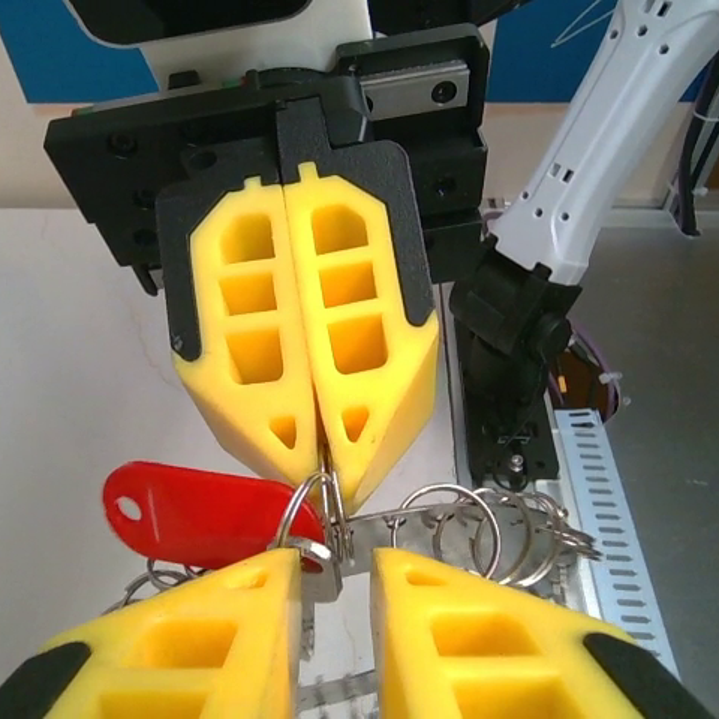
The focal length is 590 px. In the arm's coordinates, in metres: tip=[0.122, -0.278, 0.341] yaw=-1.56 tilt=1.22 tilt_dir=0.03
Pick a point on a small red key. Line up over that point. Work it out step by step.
Small red key: at (210, 520)
Where the gripper would land: below the image
Error right in the image ≈ -0.023 m
Error up in the image ≈ 0.012 m
Image right, in the arm's axes = (cos(yaw), sin(yaw)) = (cos(-1.56), sin(-1.56)) = (0.011, -1.000)
Image up, in the arm's axes = (-sin(yaw), cos(yaw)) = (1.000, 0.011)
Move = error right × image right + error up × image up = -0.023 × (0.011, -1.000) + 0.012 × (1.000, 0.011) = (0.012, 0.023) m
New position = tip + move = (0.122, -0.278) + (0.012, 0.023) = (0.134, -0.255) m
Length of the move = √(0.012² + 0.023²) = 0.026 m
Lined up already (within 0.02 m)? 0.026 ≥ 0.02, so no
